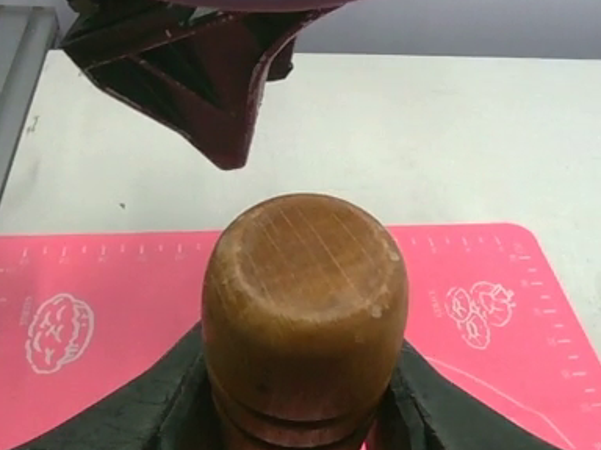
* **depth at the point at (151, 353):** 30.6 cm
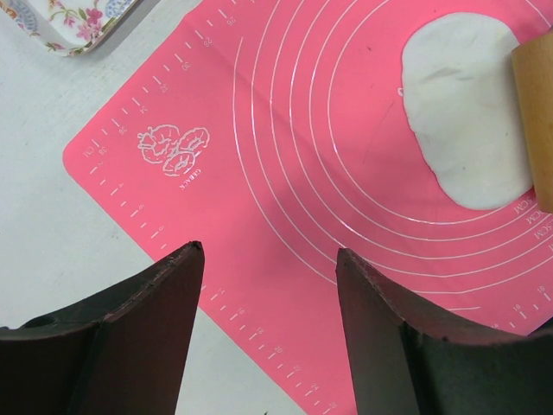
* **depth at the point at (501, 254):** 24.1 cm
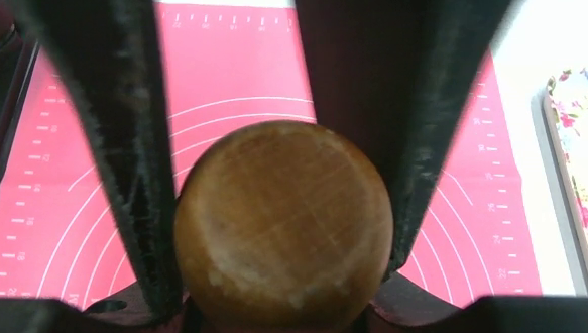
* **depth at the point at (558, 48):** 31.2 cm
